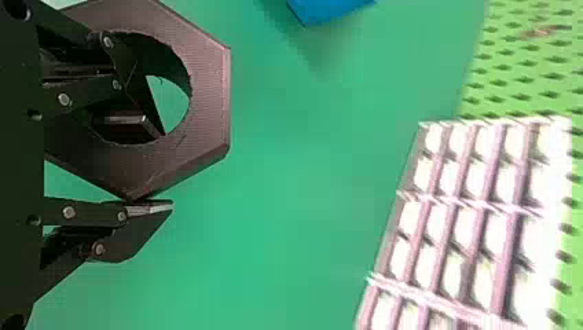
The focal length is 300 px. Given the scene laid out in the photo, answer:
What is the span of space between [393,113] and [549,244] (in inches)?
11.55

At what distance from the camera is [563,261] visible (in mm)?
484

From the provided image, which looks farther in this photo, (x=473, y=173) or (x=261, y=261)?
(x=473, y=173)

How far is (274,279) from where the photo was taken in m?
0.368

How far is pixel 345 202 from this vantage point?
456 mm

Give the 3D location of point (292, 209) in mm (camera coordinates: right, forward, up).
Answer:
(-1, 380, -54)

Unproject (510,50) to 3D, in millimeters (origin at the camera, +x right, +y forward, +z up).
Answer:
(550, 742, 297)

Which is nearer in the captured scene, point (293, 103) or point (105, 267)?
point (105, 267)

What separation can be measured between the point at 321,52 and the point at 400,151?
0.879 ft

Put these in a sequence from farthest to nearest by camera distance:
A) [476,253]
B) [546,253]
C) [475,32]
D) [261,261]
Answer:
[475,32] > [476,253] > [546,253] > [261,261]

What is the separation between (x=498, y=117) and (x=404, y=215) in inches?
14.44

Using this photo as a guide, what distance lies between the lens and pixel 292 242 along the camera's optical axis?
0.385 meters

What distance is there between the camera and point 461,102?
2.480ft

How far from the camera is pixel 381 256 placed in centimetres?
52.2

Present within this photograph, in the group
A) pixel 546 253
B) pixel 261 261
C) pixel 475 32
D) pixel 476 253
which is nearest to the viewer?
pixel 261 261

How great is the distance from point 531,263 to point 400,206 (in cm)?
20.6

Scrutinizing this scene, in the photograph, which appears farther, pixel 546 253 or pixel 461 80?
pixel 461 80

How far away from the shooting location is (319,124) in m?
0.404

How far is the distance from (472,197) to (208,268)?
0.417 meters

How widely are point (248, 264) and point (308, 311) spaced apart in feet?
0.456

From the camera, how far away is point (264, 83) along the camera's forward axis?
0.336 metres

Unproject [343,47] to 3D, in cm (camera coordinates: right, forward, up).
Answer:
(7.2, 42.6, 17.3)

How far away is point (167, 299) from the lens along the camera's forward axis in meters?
0.276
